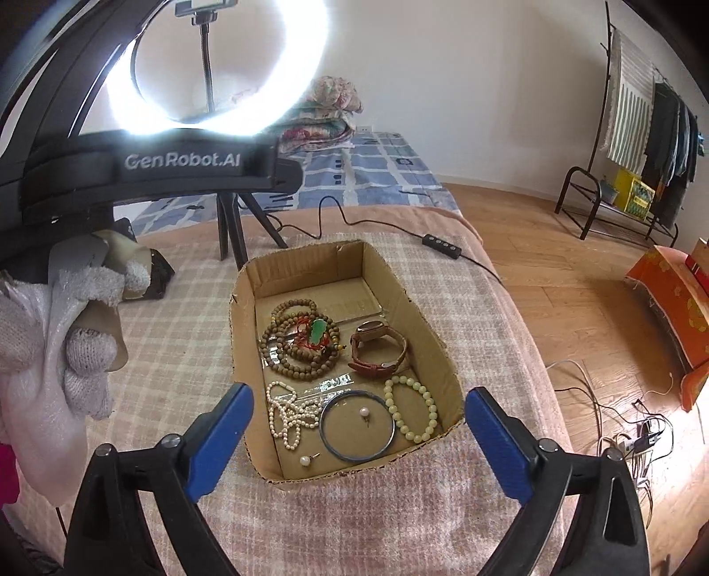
more remote of the cardboard box at (x=350, y=282) and the leather-strap watch = the cardboard box
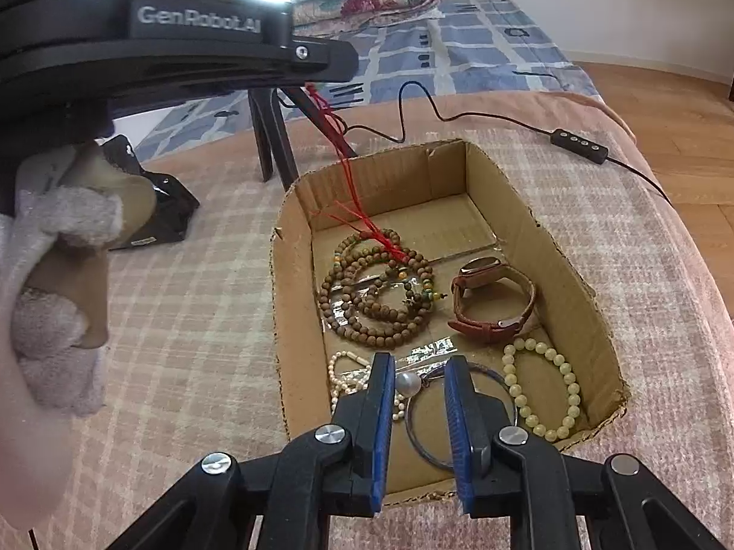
more remote of the cardboard box at (x=446, y=197) and the leather-strap watch = the cardboard box
